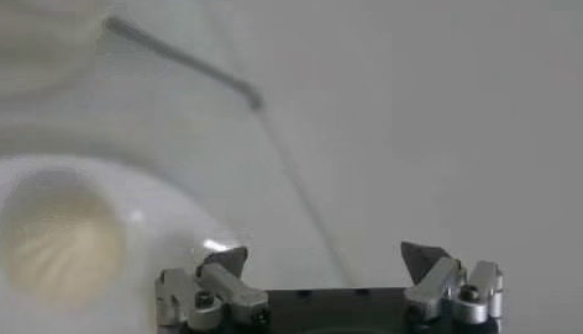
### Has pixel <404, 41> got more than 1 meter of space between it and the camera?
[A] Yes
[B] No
[B]

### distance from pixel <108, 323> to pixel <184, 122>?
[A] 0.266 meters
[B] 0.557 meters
[A]

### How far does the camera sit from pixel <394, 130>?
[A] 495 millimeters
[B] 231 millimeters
[A]

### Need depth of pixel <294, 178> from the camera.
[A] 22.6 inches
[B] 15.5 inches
[A]

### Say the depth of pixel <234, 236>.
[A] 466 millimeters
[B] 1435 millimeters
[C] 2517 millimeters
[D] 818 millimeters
[A]

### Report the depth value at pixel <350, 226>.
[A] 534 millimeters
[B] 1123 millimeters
[A]

